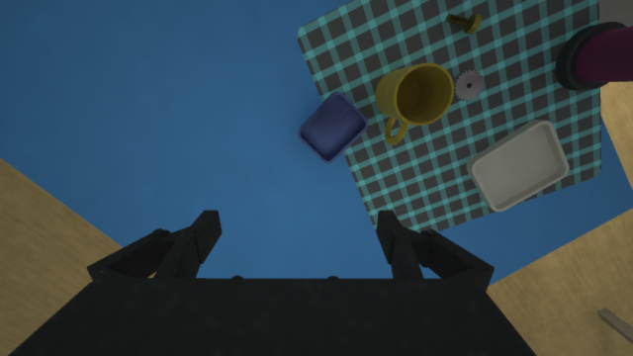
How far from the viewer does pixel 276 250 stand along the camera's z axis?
48.4cm

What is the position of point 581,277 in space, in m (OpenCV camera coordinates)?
(1.586, 0.596, 1.413)

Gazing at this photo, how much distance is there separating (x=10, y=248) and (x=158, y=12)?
193.2 centimetres

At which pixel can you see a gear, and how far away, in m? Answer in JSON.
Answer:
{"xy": [468, 85], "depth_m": 0.370}

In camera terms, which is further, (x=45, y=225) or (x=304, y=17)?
(x=45, y=225)

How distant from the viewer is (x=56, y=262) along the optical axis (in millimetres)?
1379

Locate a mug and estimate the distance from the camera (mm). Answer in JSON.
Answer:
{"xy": [413, 97], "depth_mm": 375}

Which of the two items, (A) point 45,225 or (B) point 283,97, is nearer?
(B) point 283,97

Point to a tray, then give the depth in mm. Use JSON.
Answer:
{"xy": [332, 128], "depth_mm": 393}

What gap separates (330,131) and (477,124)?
0.803 ft

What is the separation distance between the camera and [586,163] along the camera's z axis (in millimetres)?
418

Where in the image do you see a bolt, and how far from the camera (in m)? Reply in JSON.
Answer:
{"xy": [466, 22], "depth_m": 0.329}

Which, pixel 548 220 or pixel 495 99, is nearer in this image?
pixel 495 99

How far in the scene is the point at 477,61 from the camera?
1.184 ft

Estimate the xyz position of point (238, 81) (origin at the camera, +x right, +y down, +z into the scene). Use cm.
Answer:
(-12.2, -15.2, 37.2)

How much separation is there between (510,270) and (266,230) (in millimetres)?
522

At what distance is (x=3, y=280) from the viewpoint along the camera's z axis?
4.680 ft

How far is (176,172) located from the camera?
0.425 meters

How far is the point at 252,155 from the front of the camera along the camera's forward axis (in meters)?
0.414

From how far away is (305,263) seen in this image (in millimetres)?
496

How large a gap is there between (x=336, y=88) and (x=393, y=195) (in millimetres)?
217
